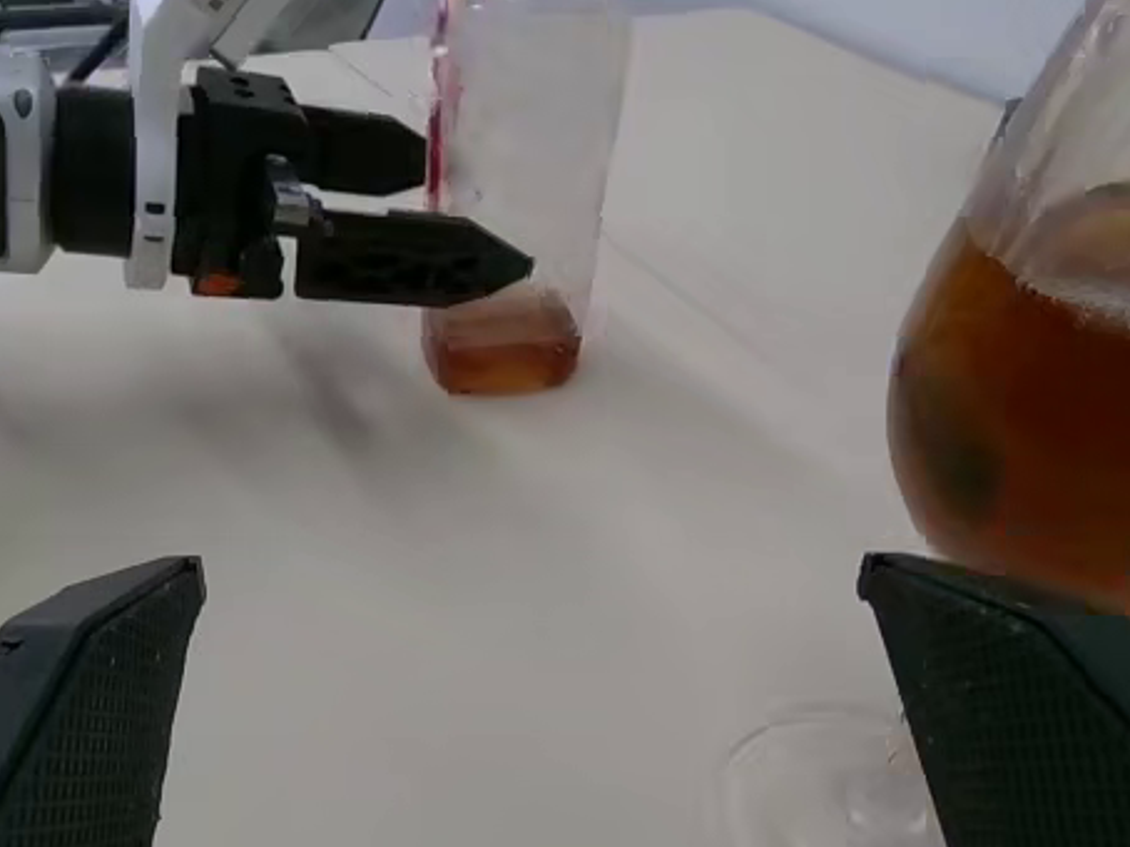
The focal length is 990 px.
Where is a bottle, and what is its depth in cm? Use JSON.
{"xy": [533, 33], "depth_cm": 28.7}
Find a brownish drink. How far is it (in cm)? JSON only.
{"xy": [511, 345], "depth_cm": 35.1}
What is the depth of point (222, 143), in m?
0.279
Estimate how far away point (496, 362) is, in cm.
35.5
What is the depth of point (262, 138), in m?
0.286
